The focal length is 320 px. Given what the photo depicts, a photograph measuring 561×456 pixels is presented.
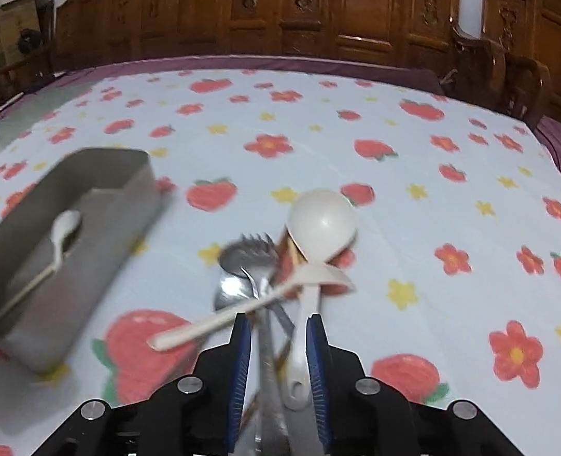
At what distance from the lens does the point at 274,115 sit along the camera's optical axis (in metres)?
0.438

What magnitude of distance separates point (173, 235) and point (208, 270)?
0.174 ft

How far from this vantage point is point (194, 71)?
640 mm

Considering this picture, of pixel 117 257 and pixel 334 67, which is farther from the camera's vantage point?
pixel 334 67

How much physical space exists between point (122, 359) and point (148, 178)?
0.151m

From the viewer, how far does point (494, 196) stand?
0.310 meters

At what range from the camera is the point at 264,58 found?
1084 mm

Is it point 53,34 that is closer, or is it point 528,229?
point 528,229

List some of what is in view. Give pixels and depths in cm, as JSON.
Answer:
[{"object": "metal tray", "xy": [125, 172], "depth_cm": 29.3}, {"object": "white cloth", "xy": [436, 219], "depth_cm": 28.0}, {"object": "white plastic spoon", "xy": [64, 228], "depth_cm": 25.5}]

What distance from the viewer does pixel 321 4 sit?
1.007 meters

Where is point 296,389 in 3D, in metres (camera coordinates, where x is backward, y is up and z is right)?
(-0.171, -0.095, 0.010)

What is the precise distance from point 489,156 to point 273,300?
1.230 feet

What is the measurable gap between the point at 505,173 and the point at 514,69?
1.713ft

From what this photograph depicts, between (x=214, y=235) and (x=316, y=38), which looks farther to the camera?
(x=316, y=38)

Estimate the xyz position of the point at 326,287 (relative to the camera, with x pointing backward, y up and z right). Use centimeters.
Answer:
(-22.7, -4.3, 3.4)

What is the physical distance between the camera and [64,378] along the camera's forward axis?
0.168 meters

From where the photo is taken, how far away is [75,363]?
0.178 metres

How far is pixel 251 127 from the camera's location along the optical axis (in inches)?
16.19
